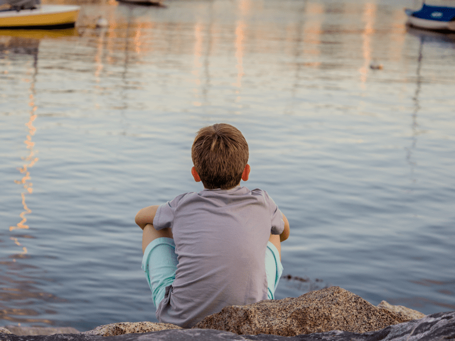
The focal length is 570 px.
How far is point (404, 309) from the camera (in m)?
4.422
